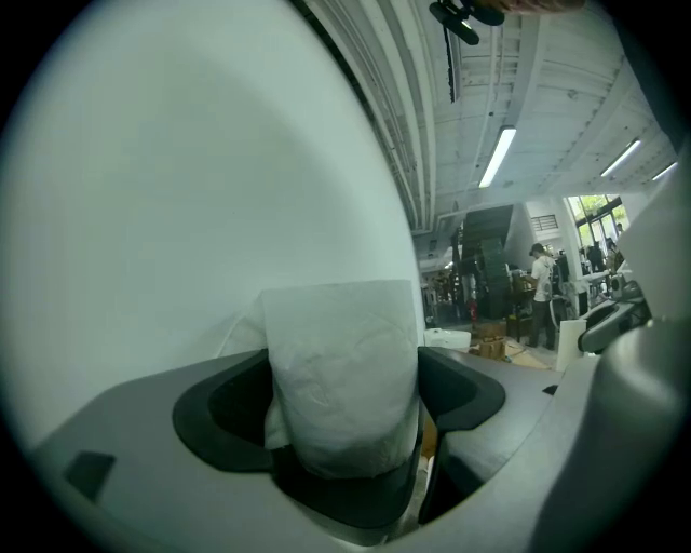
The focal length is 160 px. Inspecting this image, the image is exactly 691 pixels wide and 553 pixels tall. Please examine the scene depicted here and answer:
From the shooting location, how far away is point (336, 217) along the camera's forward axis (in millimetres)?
214

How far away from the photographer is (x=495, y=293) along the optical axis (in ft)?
7.430

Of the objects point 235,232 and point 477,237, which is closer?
point 235,232

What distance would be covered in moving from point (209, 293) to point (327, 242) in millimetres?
135

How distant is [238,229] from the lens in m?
0.095

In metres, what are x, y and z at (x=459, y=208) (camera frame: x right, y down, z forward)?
(2.148, -1.233, 2.585)

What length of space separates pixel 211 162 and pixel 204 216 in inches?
1.55

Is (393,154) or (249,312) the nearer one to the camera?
(249,312)

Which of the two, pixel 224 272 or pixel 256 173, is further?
pixel 256 173

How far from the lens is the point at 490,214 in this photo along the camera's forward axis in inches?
93.30

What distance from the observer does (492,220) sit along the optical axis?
234.9 cm

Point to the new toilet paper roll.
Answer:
[343, 373]

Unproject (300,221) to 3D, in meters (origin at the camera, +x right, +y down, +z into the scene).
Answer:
(-0.043, -0.051, 0.150)

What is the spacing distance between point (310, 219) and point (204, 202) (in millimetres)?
102

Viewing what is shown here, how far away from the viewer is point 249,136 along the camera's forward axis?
0.329ft

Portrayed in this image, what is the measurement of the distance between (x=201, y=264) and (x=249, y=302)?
39mm

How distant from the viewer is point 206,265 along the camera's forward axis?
0.247ft

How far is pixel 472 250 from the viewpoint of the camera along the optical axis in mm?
2691
